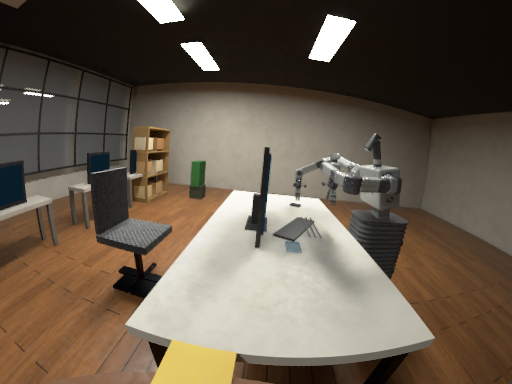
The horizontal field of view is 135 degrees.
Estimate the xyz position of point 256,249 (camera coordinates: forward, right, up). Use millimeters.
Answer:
(1104, 3, -298)

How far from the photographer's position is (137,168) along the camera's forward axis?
12.948ft

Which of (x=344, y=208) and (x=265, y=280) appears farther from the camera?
(x=344, y=208)

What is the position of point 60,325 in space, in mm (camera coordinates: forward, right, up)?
(902, -1416, -967)

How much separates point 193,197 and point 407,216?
18.155 ft

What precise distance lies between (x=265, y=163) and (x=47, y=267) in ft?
7.994

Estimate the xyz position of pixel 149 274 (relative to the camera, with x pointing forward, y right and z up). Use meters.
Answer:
(1.732, -0.974, -0.754)

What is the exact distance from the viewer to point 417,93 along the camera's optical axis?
12.369 ft

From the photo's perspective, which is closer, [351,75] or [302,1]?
[302,1]

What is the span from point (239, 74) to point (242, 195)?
3.974 meters

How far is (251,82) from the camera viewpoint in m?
5.552

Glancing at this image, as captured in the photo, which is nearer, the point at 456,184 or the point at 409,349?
the point at 409,349

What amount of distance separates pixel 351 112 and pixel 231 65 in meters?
3.607

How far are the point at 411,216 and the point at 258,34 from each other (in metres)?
5.662

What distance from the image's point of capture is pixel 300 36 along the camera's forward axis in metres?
2.710

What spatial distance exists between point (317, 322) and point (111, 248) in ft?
8.190

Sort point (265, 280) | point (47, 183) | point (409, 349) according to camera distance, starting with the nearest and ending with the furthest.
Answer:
1. point (409, 349)
2. point (265, 280)
3. point (47, 183)

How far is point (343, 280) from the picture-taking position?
2.777 ft

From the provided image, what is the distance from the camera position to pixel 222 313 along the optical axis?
617 mm

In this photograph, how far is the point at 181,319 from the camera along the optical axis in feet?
1.837

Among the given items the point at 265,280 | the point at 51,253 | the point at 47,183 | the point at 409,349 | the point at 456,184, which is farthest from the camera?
the point at 456,184

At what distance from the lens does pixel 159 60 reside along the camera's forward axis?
3.855m

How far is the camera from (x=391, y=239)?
1.349 m
